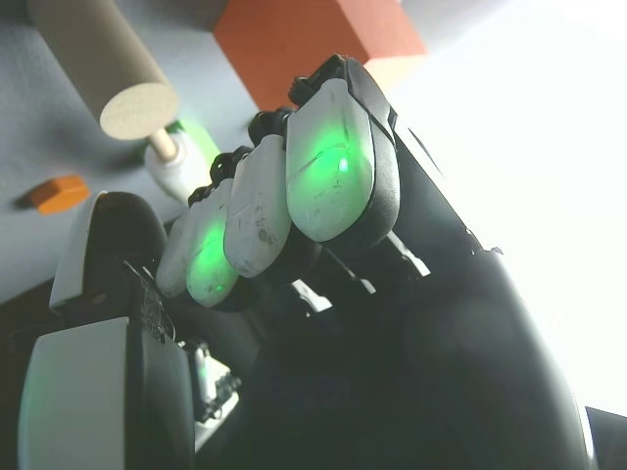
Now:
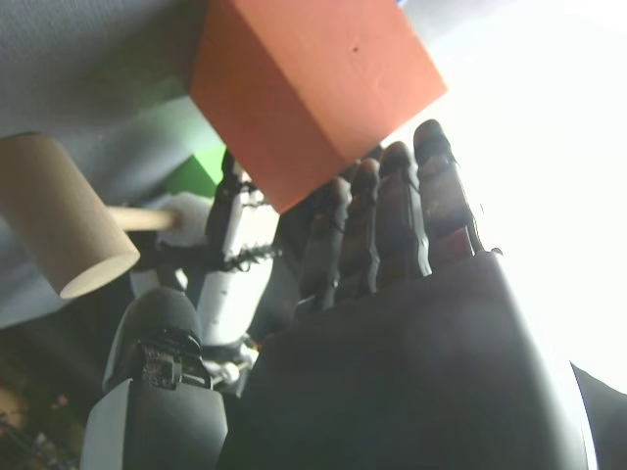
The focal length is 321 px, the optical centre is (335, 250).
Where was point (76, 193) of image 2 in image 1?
[132, 32]
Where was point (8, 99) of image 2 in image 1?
out of view
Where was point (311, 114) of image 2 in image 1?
[344, 17]
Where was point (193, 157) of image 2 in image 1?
[179, 124]
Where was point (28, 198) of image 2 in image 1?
[89, 17]
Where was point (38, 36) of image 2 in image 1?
out of view
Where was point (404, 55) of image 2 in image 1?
[398, 19]
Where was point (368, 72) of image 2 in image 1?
[378, 15]
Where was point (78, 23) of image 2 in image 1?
out of view
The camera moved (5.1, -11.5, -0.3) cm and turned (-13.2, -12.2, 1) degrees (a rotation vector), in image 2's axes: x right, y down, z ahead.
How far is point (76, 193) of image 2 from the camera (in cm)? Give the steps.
Match in image 1: (132, 32)
Lens distortion: small
Without the rotation = (132, 32) rotated by (13.2, 12.2, -1) degrees = (184, -58)
Parallax in y = -58 − 193 = -251 px
Pixels from centre = -58 − 250 = -308 px
Depth = (focal length × move down − pixels from centre × move ahead) / parallax = (321 × (-11.5) − (-308) × (-0.3)) / (-251) = (-3691.5 − 92.4) / (-251) = -3783.9 / (-251) = 15.1 cm
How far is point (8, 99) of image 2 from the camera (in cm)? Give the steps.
Match in image 1: out of view, so can't triangulate
Estimated depth ≈ 12.2 cm
